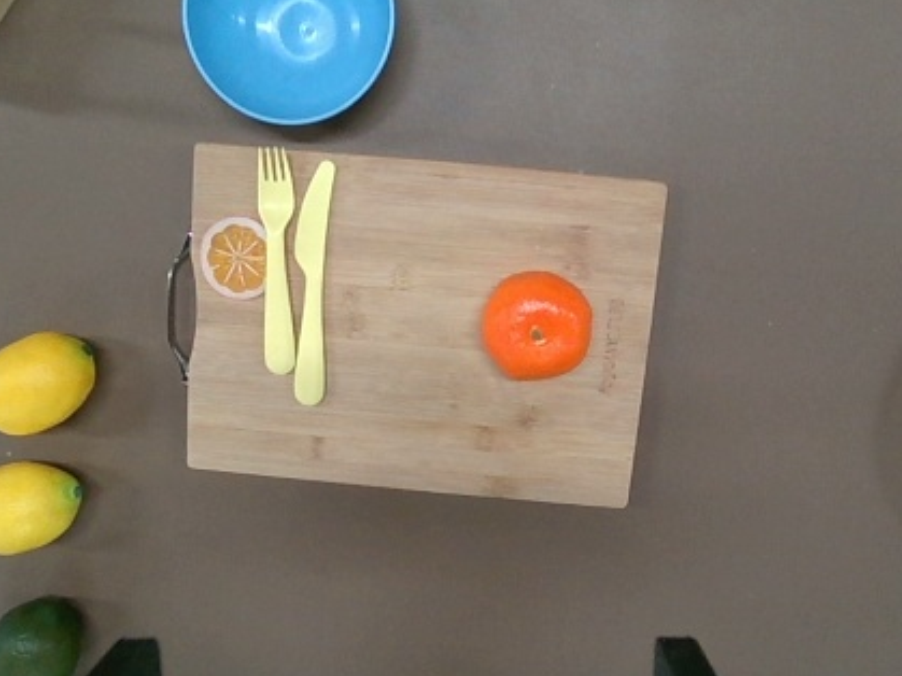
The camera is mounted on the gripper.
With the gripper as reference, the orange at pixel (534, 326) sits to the right.
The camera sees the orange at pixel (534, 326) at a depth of 53.2 cm.
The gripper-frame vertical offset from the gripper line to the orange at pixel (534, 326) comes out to 3.9 cm up.
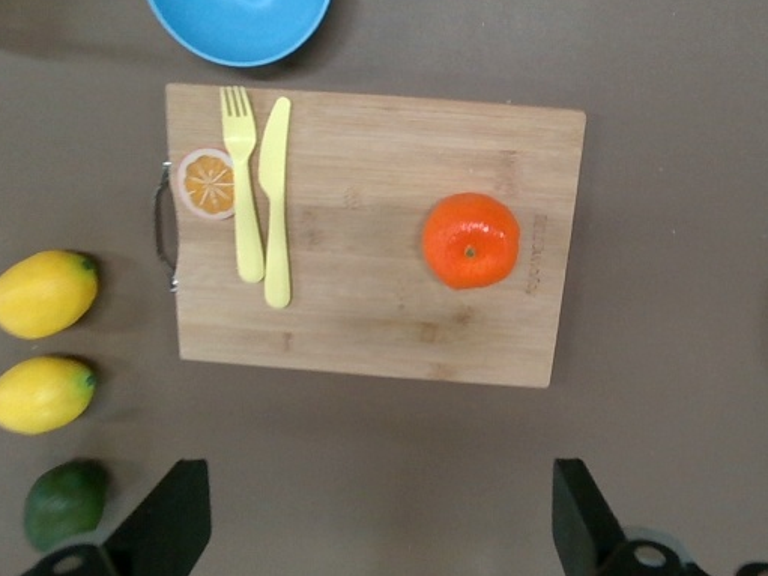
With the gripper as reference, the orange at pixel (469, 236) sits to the right.
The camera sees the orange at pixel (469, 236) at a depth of 41.7 cm.
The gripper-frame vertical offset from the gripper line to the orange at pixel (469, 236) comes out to 5.0 cm up.
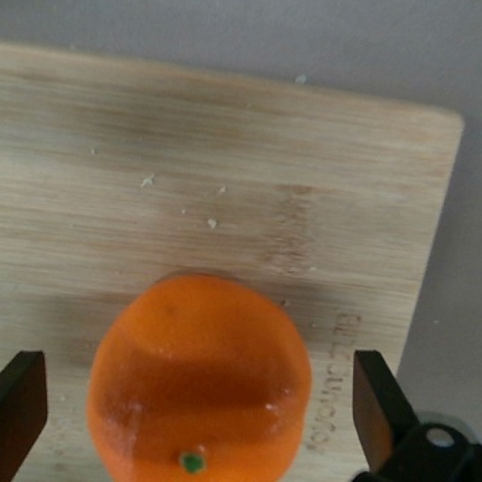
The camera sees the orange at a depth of 14.8 cm.
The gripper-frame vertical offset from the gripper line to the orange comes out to 0.3 cm down.
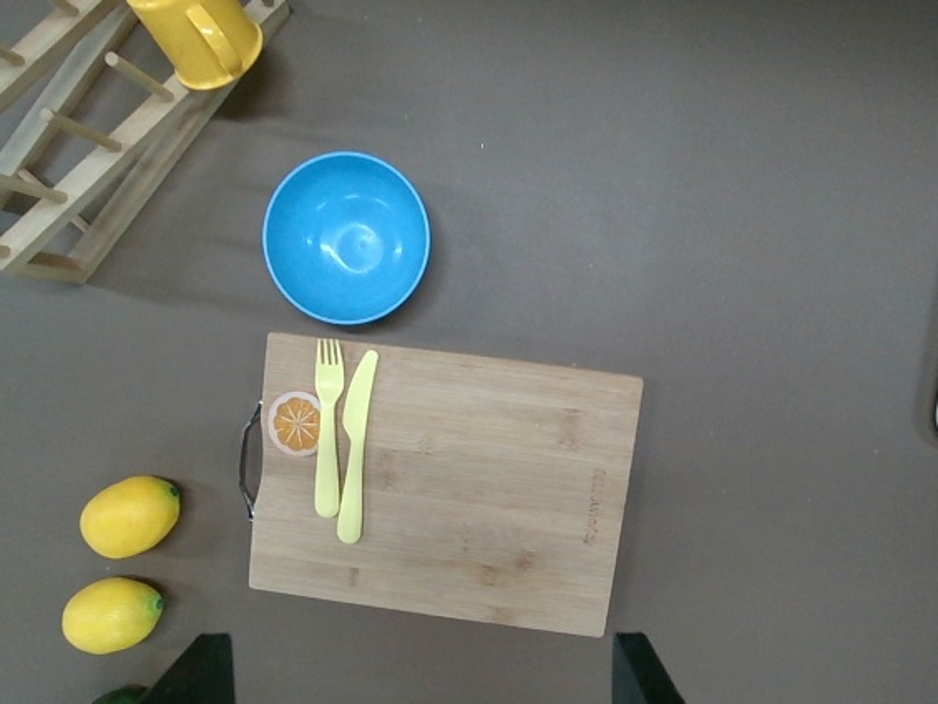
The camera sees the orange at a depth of 56.6 cm.
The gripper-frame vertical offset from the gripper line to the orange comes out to 1.9 cm up.
